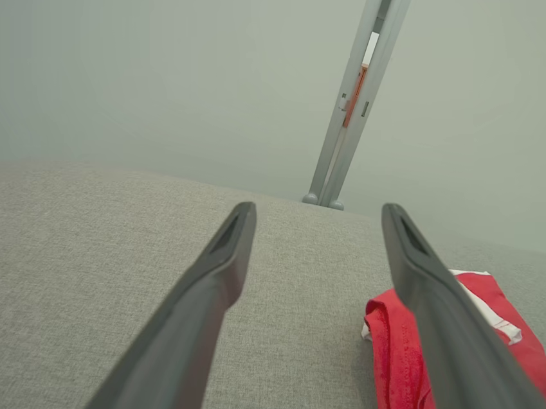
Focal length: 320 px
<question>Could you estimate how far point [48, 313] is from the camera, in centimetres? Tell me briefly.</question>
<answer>From the lens, point [48, 313] is about 23.5 cm away.</answer>
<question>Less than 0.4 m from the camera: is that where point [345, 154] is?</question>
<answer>no</answer>
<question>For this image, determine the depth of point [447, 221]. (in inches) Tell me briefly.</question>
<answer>From where the picture was taken, point [447, 221] is about 33.2 in away.</answer>
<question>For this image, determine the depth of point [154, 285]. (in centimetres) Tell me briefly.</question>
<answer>The z-distance from the camera to point [154, 285] is 27.4 cm.</answer>
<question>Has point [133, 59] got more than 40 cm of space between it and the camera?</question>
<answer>yes</answer>
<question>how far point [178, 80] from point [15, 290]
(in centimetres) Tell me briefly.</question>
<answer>The 3D distance between point [178, 80] and point [15, 290] comes to 54.2 cm.</answer>
